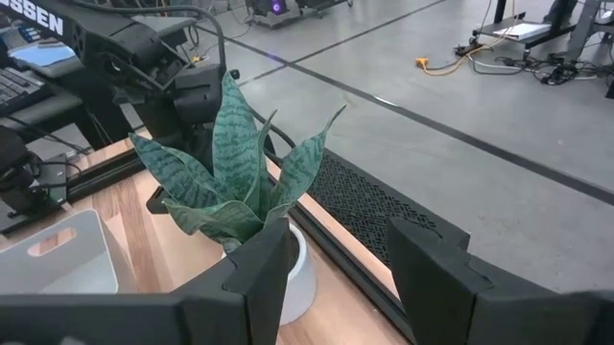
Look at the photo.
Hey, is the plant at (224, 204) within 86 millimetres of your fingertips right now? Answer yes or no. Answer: No
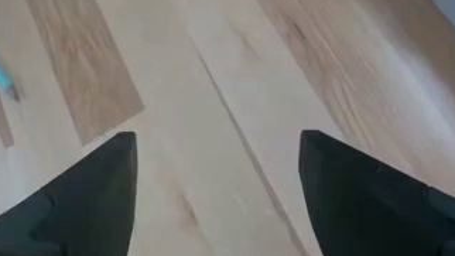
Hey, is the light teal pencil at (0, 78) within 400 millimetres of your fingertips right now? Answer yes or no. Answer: Yes
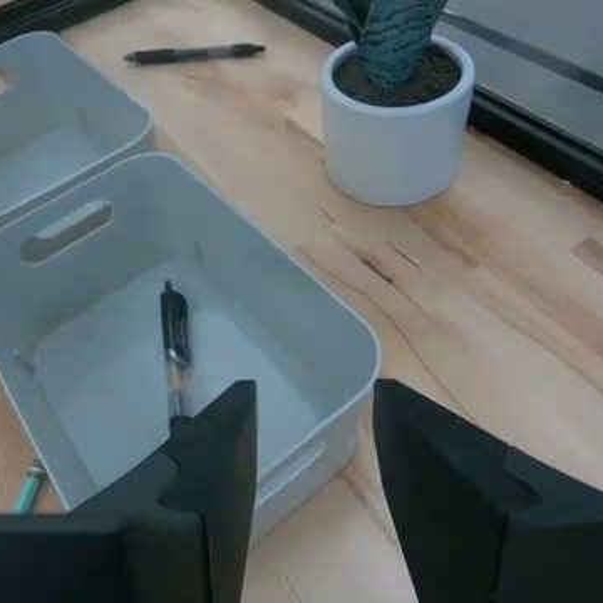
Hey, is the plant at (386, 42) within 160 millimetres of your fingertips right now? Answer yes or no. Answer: No
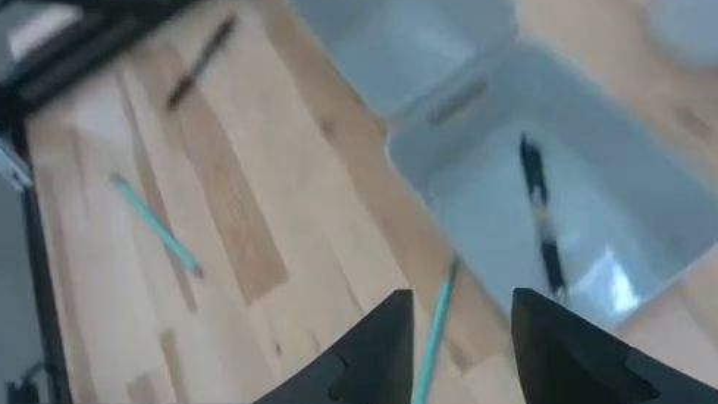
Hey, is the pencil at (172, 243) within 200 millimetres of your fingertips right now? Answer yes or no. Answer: No
